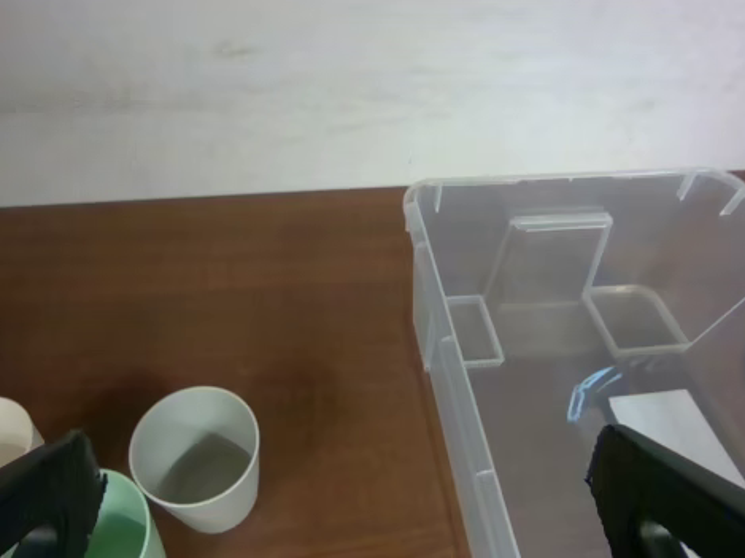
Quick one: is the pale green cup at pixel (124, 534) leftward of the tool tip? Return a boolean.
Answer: True
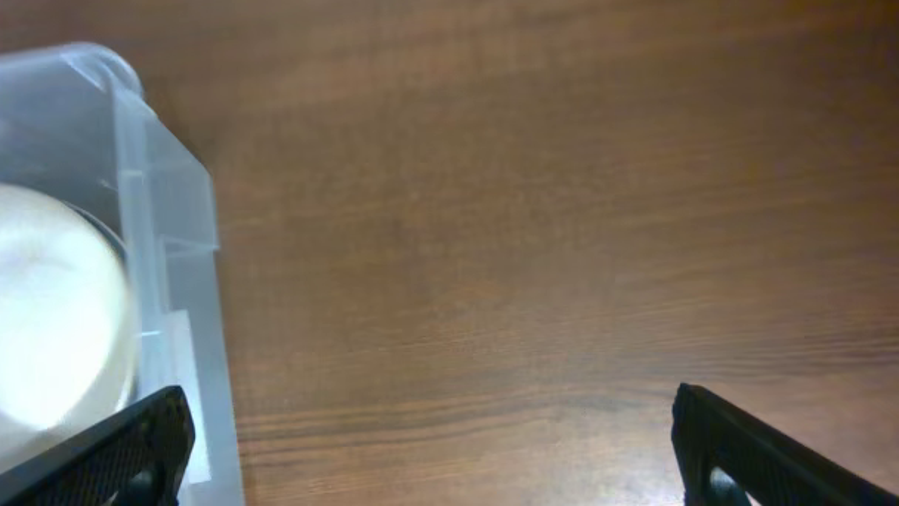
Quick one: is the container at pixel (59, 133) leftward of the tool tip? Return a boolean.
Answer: True
